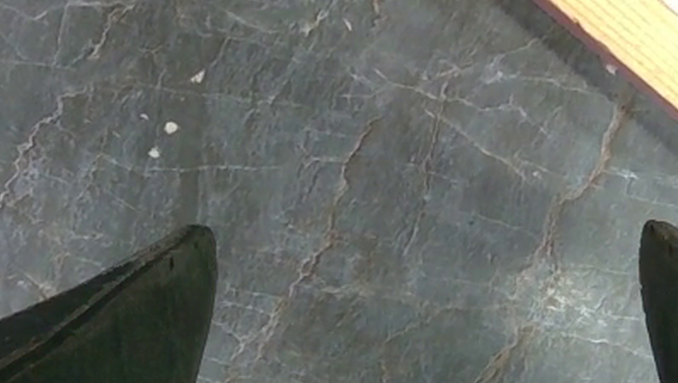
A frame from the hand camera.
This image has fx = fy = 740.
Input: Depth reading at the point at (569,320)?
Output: ~7.2 inches
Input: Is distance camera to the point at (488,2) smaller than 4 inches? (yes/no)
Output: no
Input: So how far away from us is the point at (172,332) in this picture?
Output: ~5.1 inches
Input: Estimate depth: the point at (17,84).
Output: ~7.0 inches
